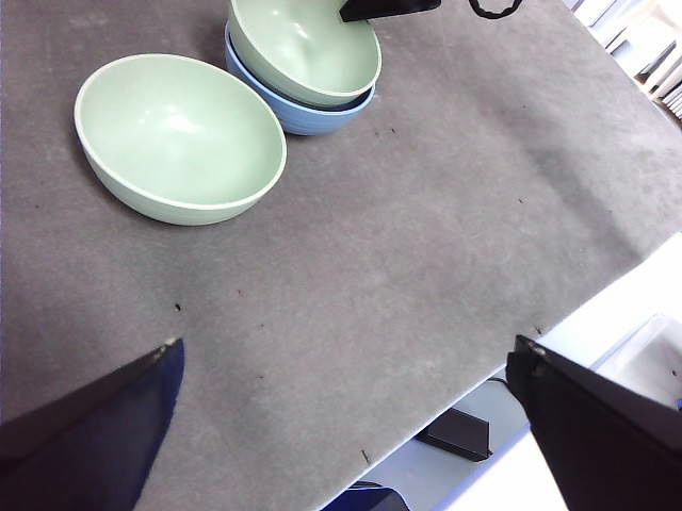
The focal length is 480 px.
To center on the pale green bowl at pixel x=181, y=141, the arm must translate left.
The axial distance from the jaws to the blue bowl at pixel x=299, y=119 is 11.9 in.
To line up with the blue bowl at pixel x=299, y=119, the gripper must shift left.
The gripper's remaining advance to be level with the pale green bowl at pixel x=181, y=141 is 10.9 in.
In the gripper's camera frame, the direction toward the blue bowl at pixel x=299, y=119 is up.
